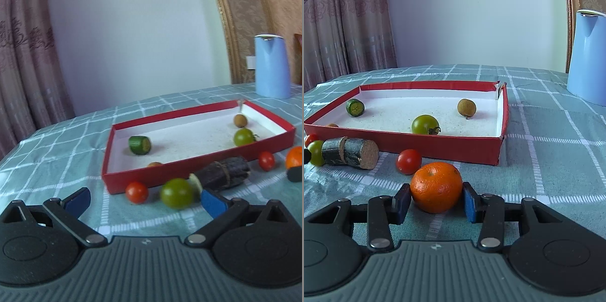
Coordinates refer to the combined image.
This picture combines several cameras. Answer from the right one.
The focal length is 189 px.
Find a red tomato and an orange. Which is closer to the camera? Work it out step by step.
Red tomato: at (408, 162), depth ≈ 19.0 cm
Orange: at (436, 186), depth ≈ 12.3 cm
Compare the depths: 12.3 < 19.0
Answer: orange
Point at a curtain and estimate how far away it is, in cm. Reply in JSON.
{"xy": [337, 26], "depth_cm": 88.0}
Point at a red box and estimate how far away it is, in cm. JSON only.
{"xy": [445, 145], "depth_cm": 19.6}
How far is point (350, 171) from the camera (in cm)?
20.9
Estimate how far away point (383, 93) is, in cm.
40.2
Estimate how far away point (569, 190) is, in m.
0.151
